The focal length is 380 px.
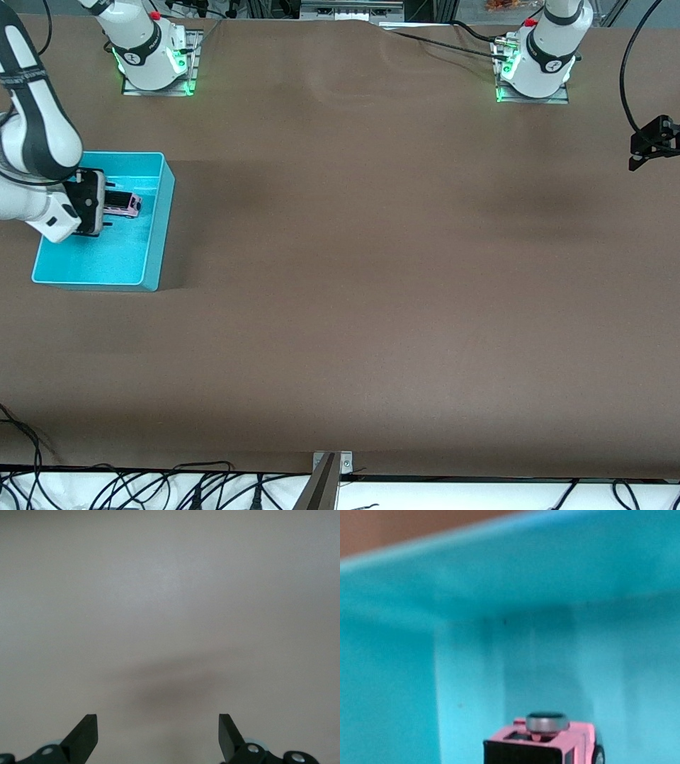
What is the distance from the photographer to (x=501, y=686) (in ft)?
0.790

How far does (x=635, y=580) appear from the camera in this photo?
189 mm

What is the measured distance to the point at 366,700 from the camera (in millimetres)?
219

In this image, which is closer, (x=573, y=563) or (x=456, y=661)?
(x=573, y=563)

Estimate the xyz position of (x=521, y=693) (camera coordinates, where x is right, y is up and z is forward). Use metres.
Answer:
(0.007, -0.035, 0.234)

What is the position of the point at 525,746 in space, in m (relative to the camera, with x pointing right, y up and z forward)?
(0.007, -0.051, 0.172)

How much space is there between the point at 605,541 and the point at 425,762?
0.577 feet

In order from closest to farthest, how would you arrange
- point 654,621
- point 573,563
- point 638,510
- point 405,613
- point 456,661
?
1. point 638,510
2. point 573,563
3. point 654,621
4. point 405,613
5. point 456,661

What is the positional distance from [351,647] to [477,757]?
99 millimetres

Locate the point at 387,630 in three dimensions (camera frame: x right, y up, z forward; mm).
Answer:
(-71, 3, 237)

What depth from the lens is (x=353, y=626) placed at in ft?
0.721

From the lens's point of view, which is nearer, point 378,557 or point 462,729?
point 378,557

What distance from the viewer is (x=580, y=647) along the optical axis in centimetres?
21.8

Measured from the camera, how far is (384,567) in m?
0.178

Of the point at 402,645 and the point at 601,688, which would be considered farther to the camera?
the point at 402,645

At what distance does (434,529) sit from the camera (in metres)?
0.281

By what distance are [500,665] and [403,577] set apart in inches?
3.25

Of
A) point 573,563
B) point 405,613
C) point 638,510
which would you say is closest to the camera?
point 638,510

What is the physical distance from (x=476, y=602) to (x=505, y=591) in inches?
0.96

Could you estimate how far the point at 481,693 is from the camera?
0.247 meters

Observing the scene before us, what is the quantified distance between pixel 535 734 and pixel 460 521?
15.8 centimetres

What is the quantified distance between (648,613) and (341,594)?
0.157 metres

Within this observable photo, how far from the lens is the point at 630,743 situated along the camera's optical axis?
0.648 feet
